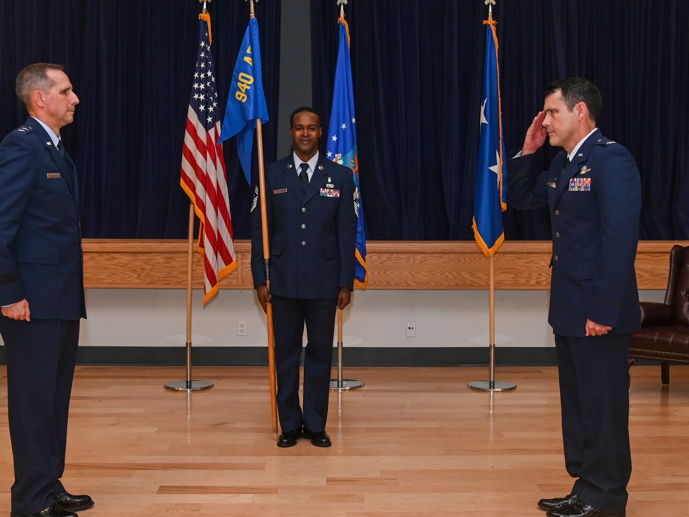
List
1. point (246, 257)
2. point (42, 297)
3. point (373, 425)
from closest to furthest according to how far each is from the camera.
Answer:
point (42, 297) → point (373, 425) → point (246, 257)

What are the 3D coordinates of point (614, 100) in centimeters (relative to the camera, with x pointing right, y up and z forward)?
(206, 121, 696)

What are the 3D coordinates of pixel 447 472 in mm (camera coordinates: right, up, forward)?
(458, -954, 4041)

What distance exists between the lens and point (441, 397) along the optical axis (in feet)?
18.9

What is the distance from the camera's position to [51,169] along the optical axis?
3.19 m

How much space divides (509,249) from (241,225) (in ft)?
6.70

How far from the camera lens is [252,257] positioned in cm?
449

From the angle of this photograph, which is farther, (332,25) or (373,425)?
(332,25)

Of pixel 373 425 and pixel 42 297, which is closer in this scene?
pixel 42 297

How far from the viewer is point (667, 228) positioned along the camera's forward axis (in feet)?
22.9

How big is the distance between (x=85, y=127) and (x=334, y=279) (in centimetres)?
319

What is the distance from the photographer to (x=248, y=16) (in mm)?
6771

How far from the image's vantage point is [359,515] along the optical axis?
342cm

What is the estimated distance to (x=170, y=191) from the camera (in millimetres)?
6821

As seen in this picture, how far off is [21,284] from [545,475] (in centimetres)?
235

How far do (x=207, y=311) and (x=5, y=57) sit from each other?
247 centimetres

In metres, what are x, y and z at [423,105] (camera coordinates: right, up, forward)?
(0.60, 1.17, 6.92)

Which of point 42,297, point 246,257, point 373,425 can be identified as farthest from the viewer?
point 246,257

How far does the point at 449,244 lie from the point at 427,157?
84 centimetres

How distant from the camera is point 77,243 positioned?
3306 millimetres

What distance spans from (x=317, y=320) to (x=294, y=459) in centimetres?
69

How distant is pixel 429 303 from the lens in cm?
681

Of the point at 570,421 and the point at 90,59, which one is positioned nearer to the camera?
the point at 570,421
